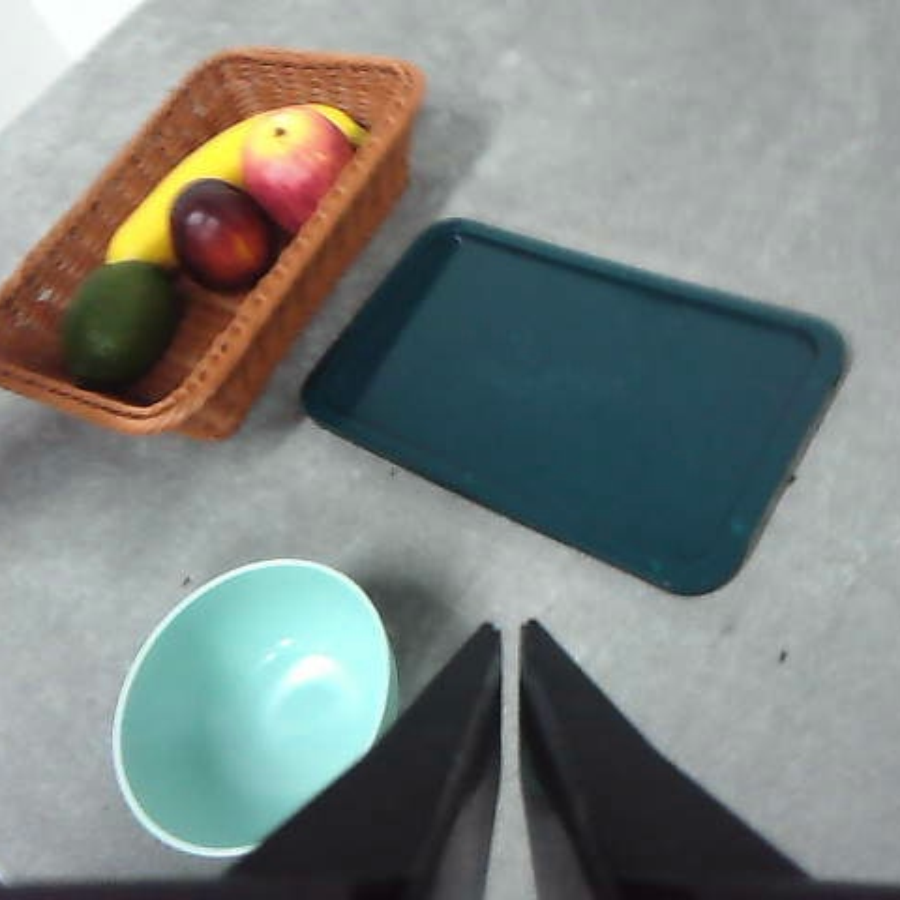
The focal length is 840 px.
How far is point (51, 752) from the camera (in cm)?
41.3
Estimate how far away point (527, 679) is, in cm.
10.2
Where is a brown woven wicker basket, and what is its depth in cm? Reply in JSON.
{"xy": [222, 357], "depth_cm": 43.8}
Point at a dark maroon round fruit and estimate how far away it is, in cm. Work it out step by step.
Location: (225, 242)
Opposite edges: (188, 271), (251, 199)
Size in the image = √((251 − 188)² + (271 − 199)²) = 96 px
Physical size ≈ 5.8 cm
Depth = focal length × physical size / size in the image = 840 × 5.8 / 96 = 50.8 cm
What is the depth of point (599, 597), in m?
0.39
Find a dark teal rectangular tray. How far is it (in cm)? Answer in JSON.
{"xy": [627, 411], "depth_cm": 43.3}
